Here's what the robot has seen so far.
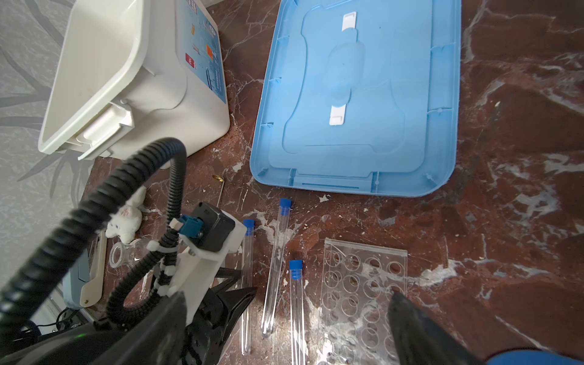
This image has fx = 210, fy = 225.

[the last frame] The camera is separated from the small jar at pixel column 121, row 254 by 30 cm.
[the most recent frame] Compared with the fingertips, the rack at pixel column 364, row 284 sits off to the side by 9 cm right.
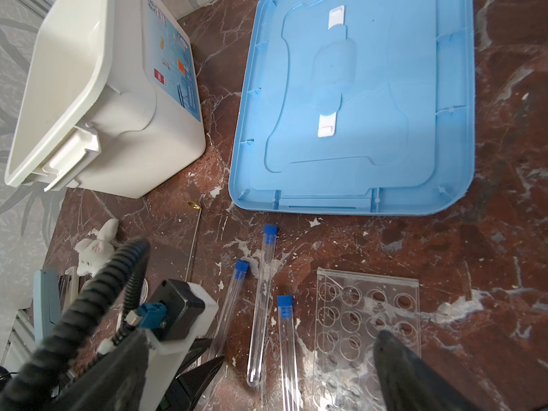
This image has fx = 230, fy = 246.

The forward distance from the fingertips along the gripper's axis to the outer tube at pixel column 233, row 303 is 14 cm.
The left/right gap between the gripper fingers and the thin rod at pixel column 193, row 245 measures 9 cm left.
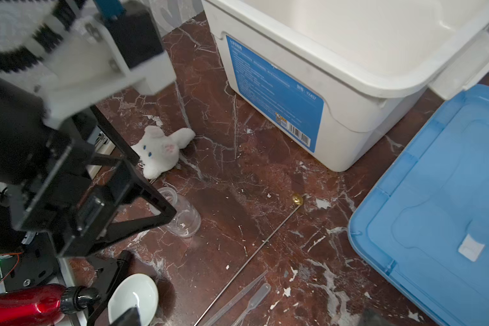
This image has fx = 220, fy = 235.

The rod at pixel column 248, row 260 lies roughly 20 cm from the fingertips.
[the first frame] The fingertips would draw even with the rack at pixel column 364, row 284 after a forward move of 9 cm.
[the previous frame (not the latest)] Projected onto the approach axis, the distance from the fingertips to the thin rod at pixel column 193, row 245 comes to 22 cm.
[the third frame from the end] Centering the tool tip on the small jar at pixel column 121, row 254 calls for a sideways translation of 24 cm left.
